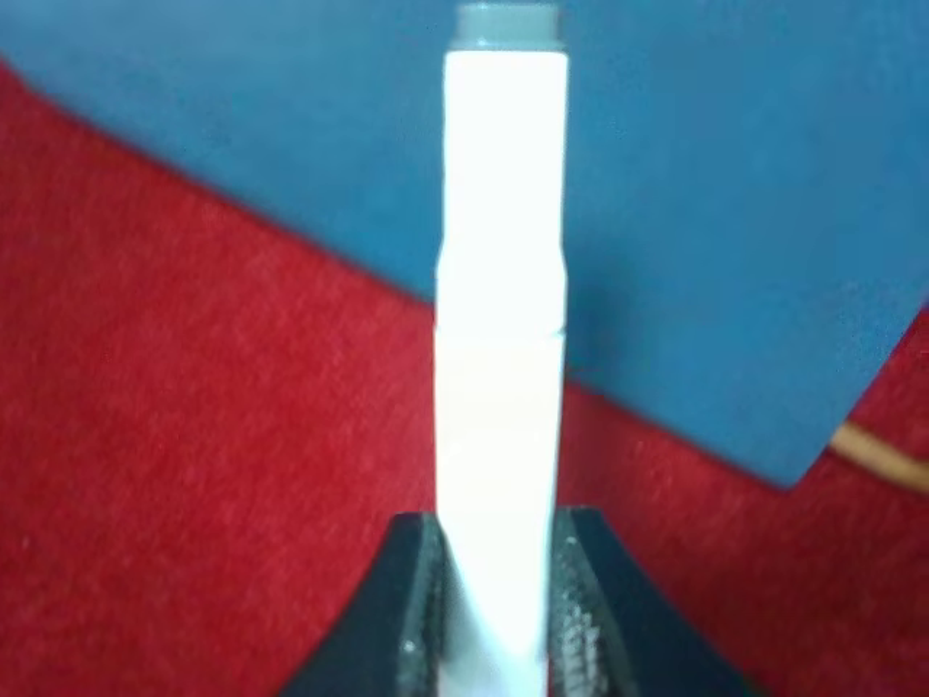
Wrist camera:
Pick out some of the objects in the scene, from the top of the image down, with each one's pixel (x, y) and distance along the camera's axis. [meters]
blue folder: [746, 206]; 0.194 m
tan stick: [851, 442]; 0.216 m

